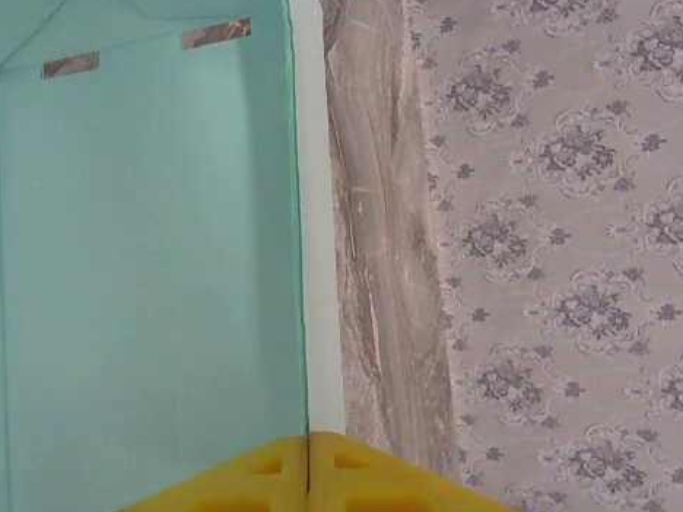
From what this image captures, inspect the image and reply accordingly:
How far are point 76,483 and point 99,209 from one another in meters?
0.070

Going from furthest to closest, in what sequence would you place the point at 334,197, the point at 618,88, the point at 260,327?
the point at 618,88, the point at 334,197, the point at 260,327

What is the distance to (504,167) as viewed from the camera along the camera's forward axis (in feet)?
1.456

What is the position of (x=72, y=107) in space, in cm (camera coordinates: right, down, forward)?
(-7.1, -3.9, 14.4)

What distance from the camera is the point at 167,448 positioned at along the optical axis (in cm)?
13.3

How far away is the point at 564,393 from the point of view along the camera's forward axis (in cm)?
44.4

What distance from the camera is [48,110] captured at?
14.5 cm

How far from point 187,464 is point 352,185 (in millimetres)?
228

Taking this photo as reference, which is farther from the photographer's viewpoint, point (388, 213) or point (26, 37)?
point (388, 213)

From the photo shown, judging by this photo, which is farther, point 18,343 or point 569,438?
point 569,438

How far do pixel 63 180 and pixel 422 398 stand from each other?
0.309 meters

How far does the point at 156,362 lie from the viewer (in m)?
0.137

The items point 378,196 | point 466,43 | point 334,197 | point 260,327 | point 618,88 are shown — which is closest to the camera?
point 260,327

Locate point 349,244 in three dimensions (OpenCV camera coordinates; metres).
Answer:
(0.004, -0.007, 0.329)

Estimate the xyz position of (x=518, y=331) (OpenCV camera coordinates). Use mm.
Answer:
(137, 59, 454)

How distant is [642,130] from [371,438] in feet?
0.896

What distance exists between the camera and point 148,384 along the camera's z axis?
137 millimetres

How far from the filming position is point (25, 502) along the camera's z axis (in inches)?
5.72

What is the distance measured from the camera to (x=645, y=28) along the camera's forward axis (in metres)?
0.387

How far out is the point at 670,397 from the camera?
0.409 m

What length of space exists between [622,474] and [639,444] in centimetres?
2.8

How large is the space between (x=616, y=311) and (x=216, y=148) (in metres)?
0.368

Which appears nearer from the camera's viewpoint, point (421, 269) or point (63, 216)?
point (63, 216)
